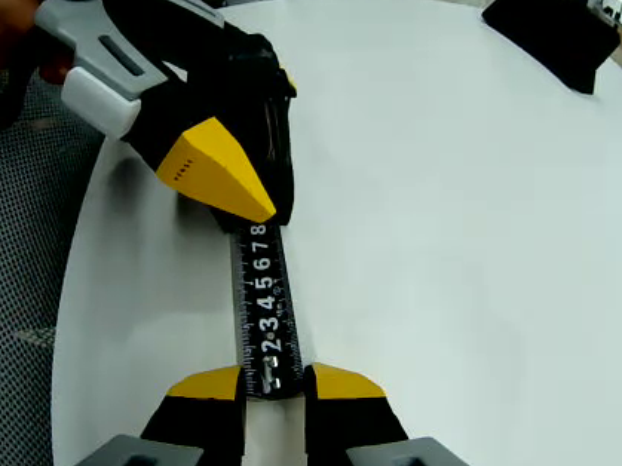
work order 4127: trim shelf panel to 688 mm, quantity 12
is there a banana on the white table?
no, there's no banana in view.
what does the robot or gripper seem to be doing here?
pulling out a tape measure
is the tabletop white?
yes, the tabletop is white.
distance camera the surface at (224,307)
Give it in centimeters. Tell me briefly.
The surface at (224,307) lies at roughly 14.5 centimeters from the camera.
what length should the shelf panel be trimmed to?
688 mm
